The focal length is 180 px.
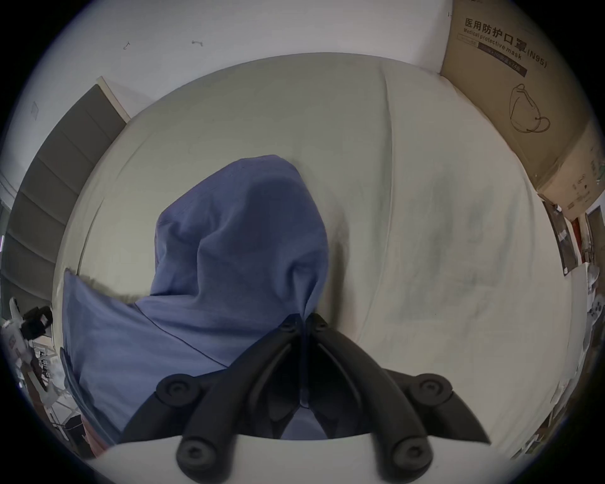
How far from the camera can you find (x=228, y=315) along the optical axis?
109 mm

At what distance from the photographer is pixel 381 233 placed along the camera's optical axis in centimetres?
12.6

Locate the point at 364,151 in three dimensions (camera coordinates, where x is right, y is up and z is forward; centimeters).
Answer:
(6.2, 9.1, 15.8)

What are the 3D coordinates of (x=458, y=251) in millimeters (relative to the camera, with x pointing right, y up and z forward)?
(131, -8, 113)

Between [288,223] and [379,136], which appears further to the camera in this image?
[379,136]

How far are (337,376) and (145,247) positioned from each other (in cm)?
21.0

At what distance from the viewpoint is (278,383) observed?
0.062 metres

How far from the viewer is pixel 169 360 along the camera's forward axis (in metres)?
0.100

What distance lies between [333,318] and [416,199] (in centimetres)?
12.0

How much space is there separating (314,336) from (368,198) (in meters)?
0.112

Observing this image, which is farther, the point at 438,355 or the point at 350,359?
the point at 438,355

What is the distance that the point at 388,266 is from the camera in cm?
11.7

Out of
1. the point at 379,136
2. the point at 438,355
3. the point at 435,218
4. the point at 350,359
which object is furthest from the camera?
the point at 379,136

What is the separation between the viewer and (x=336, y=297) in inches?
4.46

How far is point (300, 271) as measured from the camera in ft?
0.390

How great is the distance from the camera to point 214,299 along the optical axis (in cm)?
11.2

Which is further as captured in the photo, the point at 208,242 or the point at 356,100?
the point at 356,100

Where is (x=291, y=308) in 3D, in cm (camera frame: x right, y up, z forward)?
(-0.7, -4.4, 11.2)

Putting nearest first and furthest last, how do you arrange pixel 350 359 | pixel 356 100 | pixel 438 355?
pixel 350 359
pixel 438 355
pixel 356 100

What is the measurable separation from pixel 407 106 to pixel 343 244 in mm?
262

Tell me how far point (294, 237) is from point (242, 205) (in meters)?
0.046

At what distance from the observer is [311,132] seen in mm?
176
